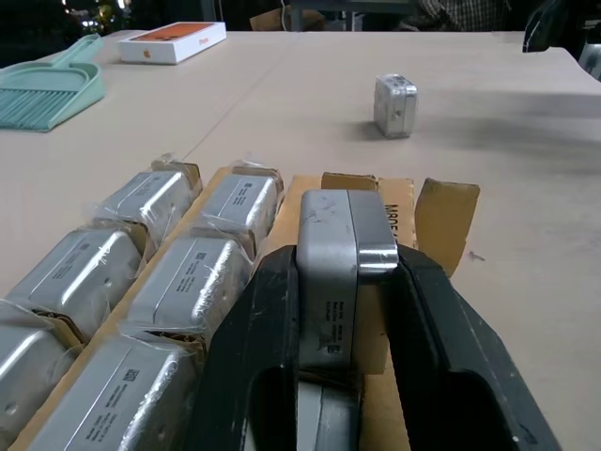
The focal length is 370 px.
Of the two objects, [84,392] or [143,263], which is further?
[143,263]

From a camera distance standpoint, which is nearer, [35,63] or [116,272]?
[116,272]

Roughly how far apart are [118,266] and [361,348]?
0.337 ft

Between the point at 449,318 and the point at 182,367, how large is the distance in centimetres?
7.2

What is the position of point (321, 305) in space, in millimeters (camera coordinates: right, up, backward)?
(4, -17, -84)

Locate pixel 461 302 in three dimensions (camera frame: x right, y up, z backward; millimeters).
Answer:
(29, -14, -68)

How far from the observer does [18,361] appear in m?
0.10

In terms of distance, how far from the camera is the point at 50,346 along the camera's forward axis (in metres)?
0.11

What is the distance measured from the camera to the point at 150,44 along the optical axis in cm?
54.1

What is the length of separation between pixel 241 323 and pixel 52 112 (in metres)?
0.43

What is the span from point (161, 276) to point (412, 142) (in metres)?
0.23

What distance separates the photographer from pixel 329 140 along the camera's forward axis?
303 mm

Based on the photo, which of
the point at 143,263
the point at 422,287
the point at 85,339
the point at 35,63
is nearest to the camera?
the point at 422,287

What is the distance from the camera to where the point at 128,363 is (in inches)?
3.90

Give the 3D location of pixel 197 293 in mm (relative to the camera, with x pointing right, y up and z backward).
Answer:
(-34, -21, -118)

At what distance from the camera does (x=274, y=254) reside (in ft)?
0.29

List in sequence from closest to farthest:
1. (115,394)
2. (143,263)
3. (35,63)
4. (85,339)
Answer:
(115,394) → (85,339) → (143,263) → (35,63)

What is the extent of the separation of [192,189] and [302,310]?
4.80 inches

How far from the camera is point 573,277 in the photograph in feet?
0.56

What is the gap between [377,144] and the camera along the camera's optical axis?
29.2cm

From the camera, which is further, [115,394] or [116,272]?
[116,272]

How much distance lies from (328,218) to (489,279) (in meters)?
0.11

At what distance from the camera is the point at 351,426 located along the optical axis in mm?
85
